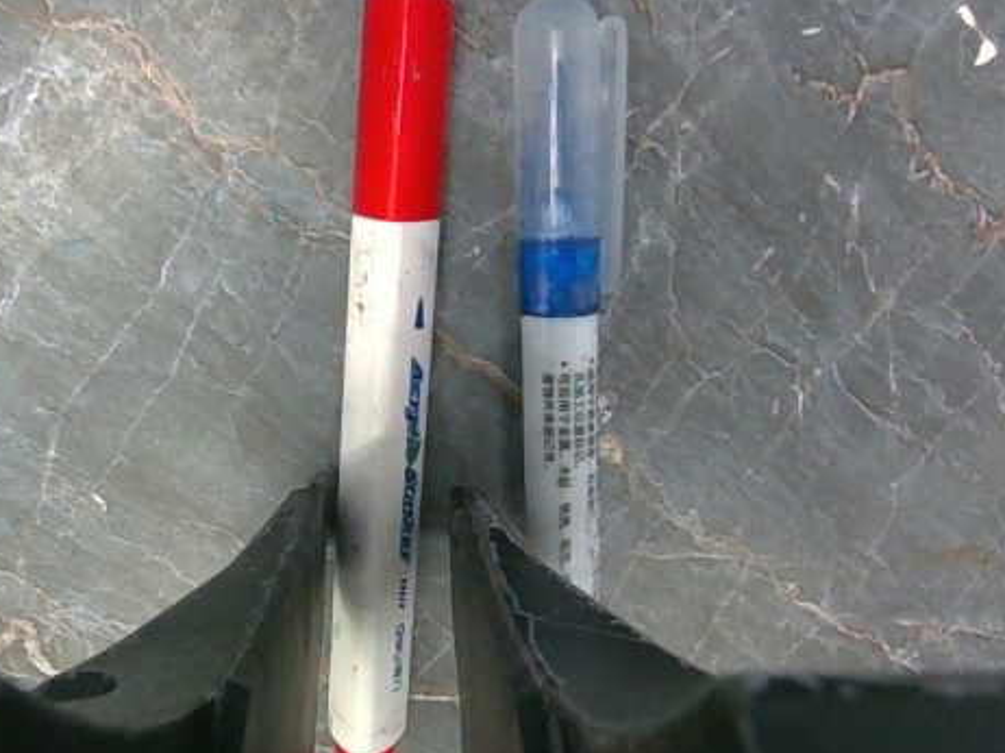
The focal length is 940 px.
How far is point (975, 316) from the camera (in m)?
0.144
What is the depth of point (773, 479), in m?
0.152
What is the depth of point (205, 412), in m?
0.149
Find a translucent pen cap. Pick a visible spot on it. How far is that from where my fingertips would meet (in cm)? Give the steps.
Where the fingertips would meet: at (387, 505), depth ≈ 15.0 cm
Translucent pen cap: at (566, 42), depth ≈ 12.5 cm
Forward = object depth - fingertip depth = 12.5 - 15.0 = -2.5 cm
Right of the fingertips ≈ 2.4 cm
Down from the fingertips ≈ -6.4 cm
Distance = √(forward² + right² + down²) = √((-2.5)² + 2.4² + (-6.4)²) = 7.3 cm
